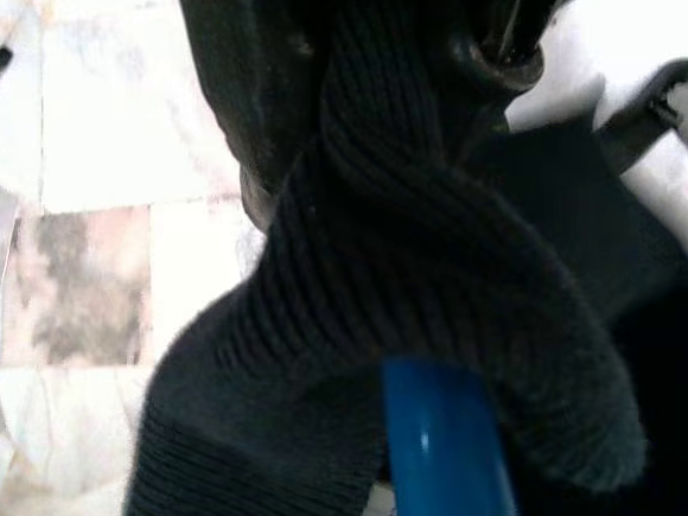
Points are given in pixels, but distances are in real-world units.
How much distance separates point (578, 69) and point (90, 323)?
927mm

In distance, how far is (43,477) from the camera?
101.7cm

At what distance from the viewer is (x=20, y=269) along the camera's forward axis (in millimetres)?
910

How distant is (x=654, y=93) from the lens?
0.61 meters

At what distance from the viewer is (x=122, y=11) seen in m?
0.77

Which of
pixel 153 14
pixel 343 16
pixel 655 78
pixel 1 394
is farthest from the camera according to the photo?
pixel 1 394

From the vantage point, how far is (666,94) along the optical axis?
601mm

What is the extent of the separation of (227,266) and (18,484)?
2.422 feet

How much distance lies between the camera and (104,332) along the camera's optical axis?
90.4cm

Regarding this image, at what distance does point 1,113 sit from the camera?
846 mm

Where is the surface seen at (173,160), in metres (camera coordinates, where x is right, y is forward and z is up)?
(-0.290, 0.808, 0.166)

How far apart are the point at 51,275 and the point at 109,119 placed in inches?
12.84

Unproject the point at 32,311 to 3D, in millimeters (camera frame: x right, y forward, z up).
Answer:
(-614, 926, -105)

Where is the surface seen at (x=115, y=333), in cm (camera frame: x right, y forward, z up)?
(-43.5, 90.0, -14.4)

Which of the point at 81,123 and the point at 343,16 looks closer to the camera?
the point at 343,16

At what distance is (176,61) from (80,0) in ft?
0.64

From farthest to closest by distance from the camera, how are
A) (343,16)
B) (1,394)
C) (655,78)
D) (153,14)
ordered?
(1,394)
(153,14)
(655,78)
(343,16)

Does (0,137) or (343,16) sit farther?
(0,137)

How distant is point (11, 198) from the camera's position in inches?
34.64

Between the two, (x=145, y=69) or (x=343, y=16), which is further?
(x=145, y=69)

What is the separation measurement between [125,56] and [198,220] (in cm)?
29.5

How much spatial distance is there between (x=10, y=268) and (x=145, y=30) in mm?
530

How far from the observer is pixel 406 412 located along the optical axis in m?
0.07
